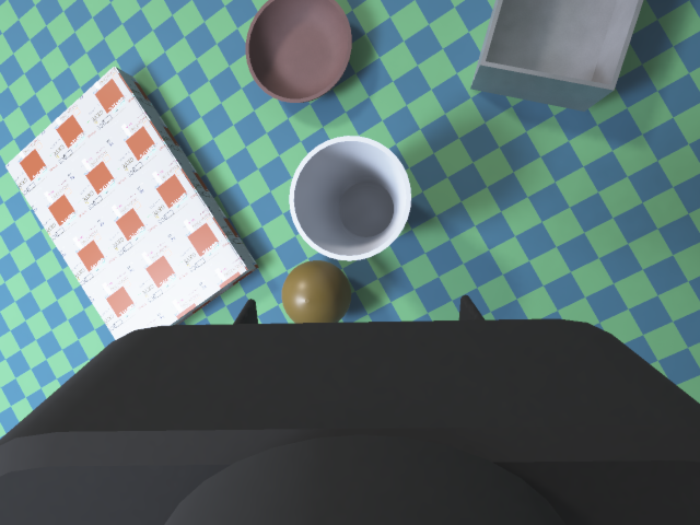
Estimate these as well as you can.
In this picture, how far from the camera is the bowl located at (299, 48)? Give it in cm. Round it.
31 centimeters
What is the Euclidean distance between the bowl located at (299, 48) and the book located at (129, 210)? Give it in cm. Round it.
21 centimeters
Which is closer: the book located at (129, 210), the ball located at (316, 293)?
The ball
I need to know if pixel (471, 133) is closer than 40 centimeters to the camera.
Yes
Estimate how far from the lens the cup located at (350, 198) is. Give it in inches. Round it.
12 inches
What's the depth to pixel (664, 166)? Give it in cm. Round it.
28 centimeters
